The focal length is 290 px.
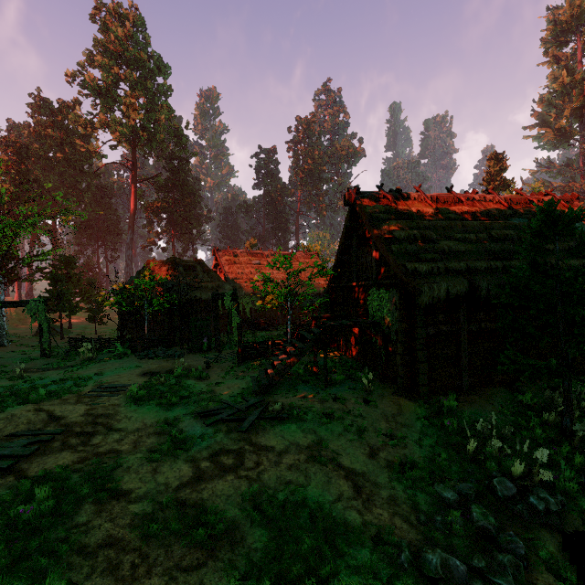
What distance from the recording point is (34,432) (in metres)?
7.87

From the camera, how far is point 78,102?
172ft

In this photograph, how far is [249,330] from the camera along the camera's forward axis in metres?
25.7

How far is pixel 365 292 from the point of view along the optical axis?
1289 cm

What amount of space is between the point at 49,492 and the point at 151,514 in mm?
2019

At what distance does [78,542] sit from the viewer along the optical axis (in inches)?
174

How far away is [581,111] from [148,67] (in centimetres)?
8577

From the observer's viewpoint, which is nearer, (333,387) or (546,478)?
(546,478)

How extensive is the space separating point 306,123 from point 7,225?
65248mm

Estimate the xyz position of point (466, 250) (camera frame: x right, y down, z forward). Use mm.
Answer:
(6493, -1551, 10906)

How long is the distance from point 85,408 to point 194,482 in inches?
227

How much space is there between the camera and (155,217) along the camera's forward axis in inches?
2125

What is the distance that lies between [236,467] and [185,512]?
1.40 metres

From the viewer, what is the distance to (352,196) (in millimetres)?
13094

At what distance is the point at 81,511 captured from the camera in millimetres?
5031

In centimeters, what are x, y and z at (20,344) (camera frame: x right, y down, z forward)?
(-2160, 410, 2323)

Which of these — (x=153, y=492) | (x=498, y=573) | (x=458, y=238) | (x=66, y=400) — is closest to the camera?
(x=498, y=573)

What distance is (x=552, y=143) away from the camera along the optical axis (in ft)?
217

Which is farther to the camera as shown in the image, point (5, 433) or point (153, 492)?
point (5, 433)

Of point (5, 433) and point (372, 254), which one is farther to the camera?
point (372, 254)

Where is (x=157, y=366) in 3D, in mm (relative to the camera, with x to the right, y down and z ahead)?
(-6687, 3695, 14508)

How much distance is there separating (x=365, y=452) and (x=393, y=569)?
9.47 ft

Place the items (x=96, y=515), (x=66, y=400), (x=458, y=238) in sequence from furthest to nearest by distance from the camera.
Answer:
(x=458, y=238) → (x=66, y=400) → (x=96, y=515)
